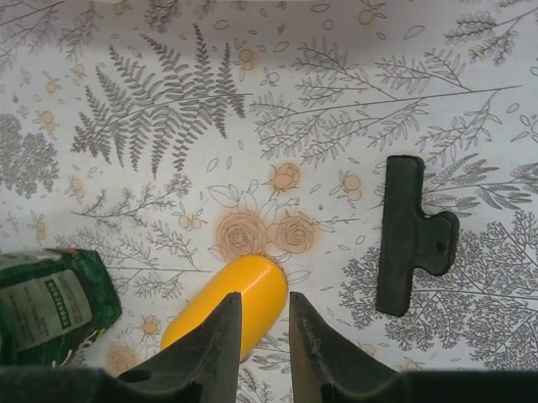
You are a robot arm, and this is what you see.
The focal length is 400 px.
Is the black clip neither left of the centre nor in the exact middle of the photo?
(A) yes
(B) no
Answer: (A)
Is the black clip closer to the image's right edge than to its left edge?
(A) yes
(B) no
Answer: (A)
